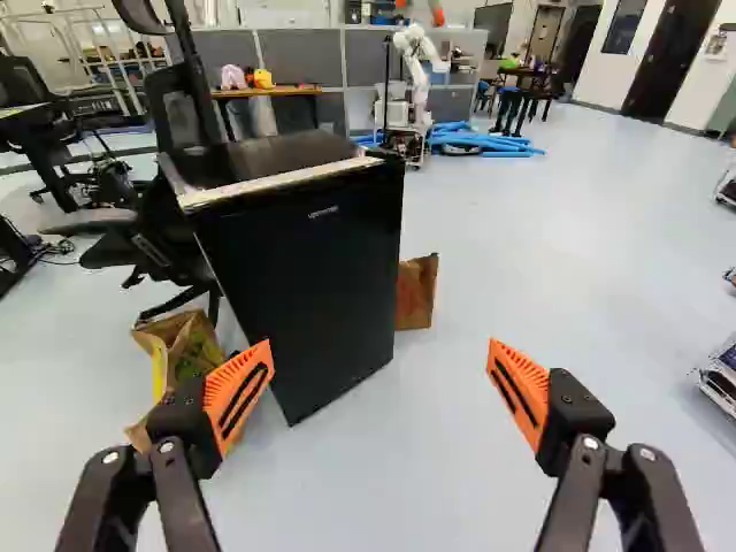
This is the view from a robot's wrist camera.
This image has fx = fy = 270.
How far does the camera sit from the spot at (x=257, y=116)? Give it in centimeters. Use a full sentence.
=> Measured from the camera, the spot at (x=257, y=116) is 304.7 cm away.
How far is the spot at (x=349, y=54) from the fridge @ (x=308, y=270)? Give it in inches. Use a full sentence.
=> The spot at (x=349, y=54) and the fridge @ (x=308, y=270) sit about 125.1 in from each other.
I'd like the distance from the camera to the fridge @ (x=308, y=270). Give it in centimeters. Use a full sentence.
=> Looking through the camera, the fridge @ (x=308, y=270) is about 61.5 cm away.
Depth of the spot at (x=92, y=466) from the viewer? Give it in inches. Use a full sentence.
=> From where the picture was taken, the spot at (x=92, y=466) is about 3.7 in away.
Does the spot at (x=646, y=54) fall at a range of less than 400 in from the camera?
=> yes
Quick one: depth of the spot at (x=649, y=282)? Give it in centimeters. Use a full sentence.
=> Seen from the camera, the spot at (x=649, y=282) lies at a depth of 155.2 cm.
